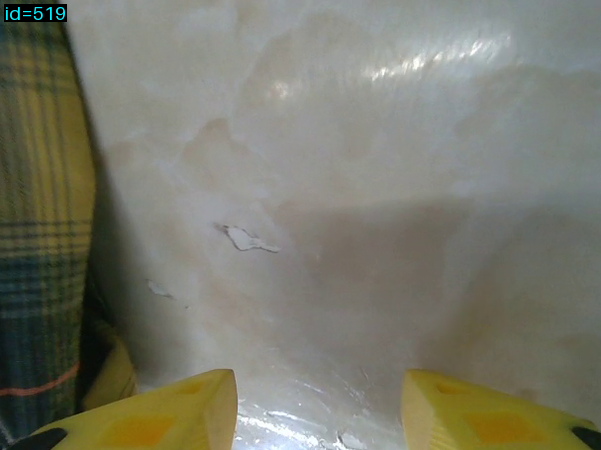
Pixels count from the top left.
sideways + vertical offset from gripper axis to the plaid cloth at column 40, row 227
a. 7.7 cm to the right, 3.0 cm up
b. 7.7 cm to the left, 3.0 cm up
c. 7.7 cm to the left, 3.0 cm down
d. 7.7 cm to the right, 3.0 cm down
b
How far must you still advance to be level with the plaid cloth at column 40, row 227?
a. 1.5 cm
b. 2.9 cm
b
